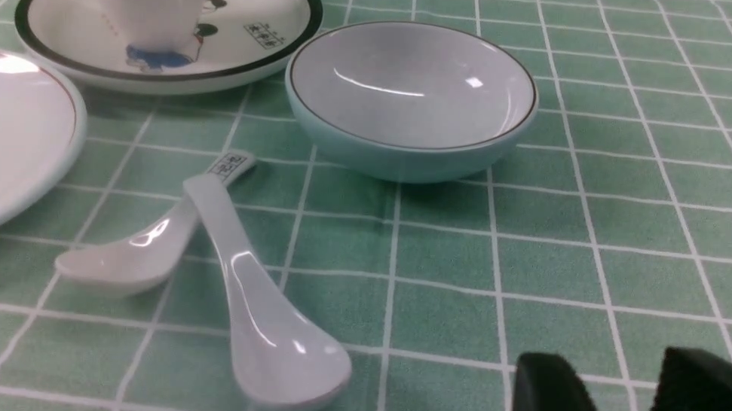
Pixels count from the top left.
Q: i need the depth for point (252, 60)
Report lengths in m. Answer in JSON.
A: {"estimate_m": 0.428}
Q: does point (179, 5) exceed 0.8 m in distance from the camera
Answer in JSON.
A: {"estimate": false}
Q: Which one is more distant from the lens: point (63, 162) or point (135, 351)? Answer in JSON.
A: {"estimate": "point (63, 162)"}
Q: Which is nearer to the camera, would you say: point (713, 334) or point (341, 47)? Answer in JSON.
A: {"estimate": "point (713, 334)"}
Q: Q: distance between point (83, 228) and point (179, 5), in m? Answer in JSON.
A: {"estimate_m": 0.159}
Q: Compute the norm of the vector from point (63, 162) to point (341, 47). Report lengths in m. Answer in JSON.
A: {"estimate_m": 0.165}
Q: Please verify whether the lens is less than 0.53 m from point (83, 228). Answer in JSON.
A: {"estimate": true}
